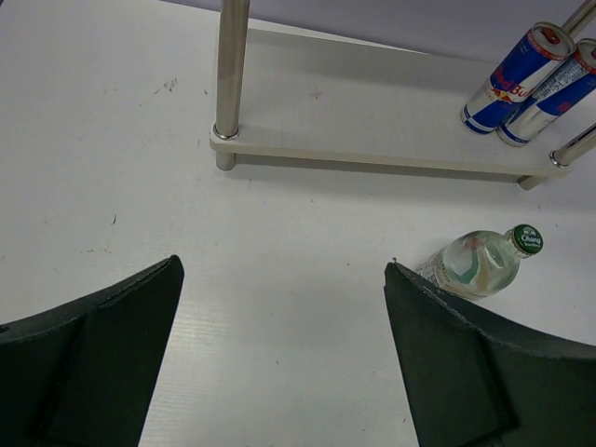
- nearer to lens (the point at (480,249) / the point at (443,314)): the point at (443,314)
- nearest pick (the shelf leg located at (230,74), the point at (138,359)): the point at (138,359)
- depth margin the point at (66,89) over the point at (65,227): 73 mm
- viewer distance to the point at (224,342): 383 mm
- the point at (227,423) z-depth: 352 mm
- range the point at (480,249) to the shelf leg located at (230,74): 284 mm
